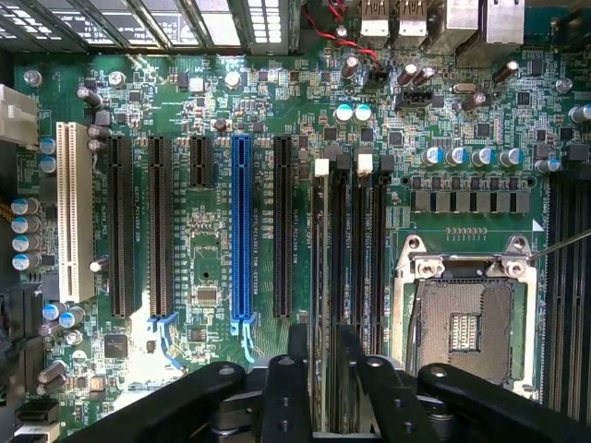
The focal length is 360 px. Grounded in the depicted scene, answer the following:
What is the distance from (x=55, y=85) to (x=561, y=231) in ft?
0.889

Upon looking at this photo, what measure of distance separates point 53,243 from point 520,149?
0.807 feet

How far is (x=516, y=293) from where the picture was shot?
19.0cm

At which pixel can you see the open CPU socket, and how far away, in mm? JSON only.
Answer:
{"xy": [466, 328], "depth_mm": 189}

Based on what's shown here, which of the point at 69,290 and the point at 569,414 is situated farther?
the point at 569,414

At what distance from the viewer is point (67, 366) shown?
18.8cm

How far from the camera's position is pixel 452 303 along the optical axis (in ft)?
0.618

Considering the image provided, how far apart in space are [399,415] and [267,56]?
169mm

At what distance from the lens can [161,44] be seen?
0.175m

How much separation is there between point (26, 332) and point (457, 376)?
0.190 m

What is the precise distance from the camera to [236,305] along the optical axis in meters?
0.181

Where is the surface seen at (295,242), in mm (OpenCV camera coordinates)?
(0, 9, 188)

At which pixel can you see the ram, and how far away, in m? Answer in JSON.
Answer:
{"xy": [323, 304], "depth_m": 0.188}

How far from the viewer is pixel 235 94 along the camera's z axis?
0.605 feet

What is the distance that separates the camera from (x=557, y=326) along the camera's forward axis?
19.1 cm

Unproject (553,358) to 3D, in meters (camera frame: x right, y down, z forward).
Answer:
(0.138, 0.071, 0.191)

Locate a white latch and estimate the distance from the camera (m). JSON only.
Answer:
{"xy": [321, 166], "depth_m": 0.167}

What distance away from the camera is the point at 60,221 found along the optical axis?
0.557ft
